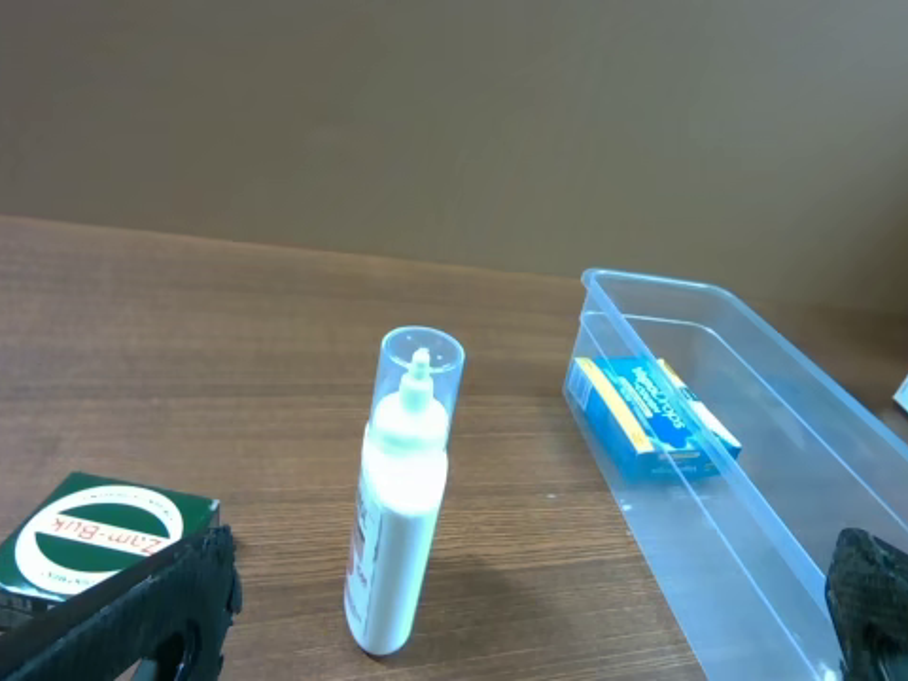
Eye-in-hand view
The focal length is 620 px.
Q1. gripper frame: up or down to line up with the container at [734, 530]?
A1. Down

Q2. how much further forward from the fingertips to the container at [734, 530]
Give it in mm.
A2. 137 millimetres

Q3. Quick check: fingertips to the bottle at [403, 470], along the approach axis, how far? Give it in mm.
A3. 102 millimetres

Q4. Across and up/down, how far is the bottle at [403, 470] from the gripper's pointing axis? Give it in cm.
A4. Left 4.6 centimetres / down 6.2 centimetres

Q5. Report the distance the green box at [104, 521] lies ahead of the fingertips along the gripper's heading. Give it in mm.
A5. 123 millimetres

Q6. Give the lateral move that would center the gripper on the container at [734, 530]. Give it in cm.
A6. Right 8.8 centimetres

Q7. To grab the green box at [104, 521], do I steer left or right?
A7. Left

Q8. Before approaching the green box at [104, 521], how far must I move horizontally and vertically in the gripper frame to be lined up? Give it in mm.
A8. Left 179 millimetres / down 106 millimetres

